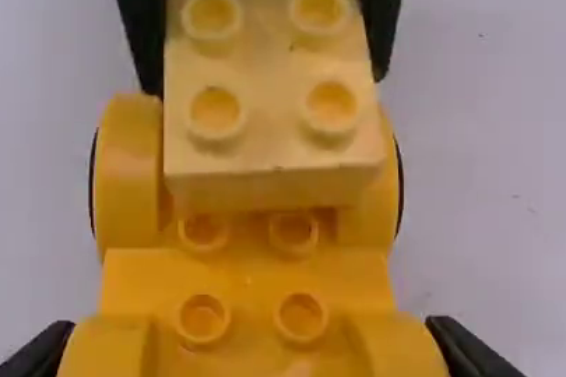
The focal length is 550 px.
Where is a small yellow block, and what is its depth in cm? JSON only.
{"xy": [273, 116], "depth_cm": 8.3}
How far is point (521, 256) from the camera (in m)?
0.125
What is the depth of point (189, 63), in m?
0.085
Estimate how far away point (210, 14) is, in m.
0.088
